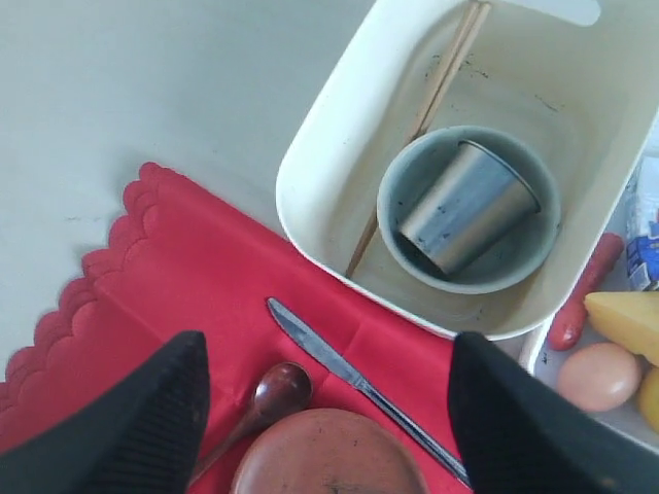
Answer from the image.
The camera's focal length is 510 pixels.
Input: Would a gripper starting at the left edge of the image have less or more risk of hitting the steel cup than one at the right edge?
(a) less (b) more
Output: (a)
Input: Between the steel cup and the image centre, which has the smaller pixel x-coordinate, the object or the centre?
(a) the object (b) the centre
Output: (b)
